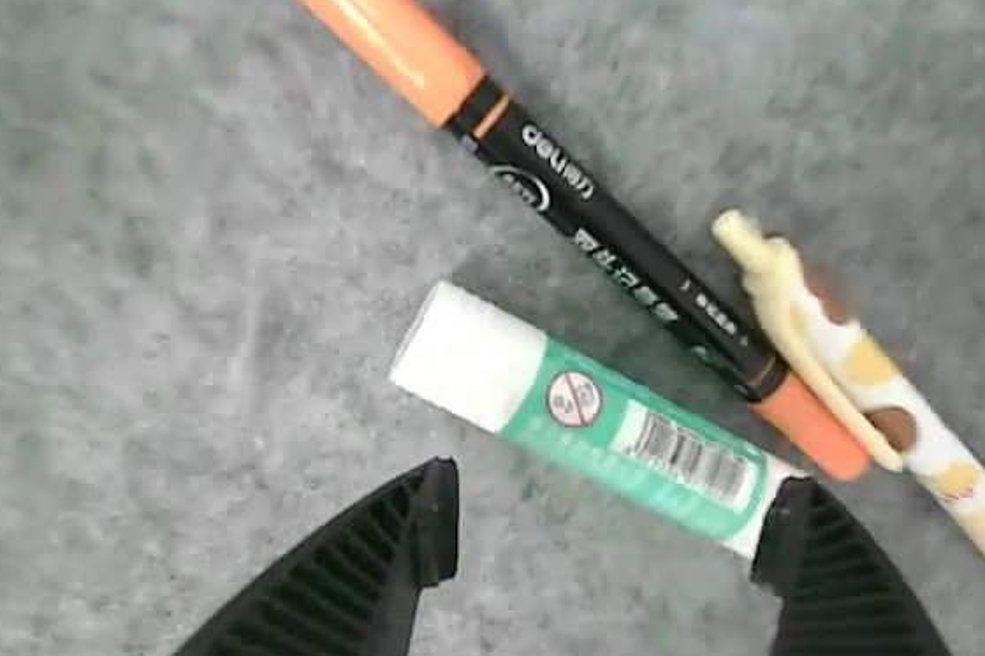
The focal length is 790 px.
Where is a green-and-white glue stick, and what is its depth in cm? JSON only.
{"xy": [470, 357], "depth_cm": 13.5}
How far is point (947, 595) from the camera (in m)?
0.18
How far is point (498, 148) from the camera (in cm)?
13.2
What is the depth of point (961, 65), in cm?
14.1
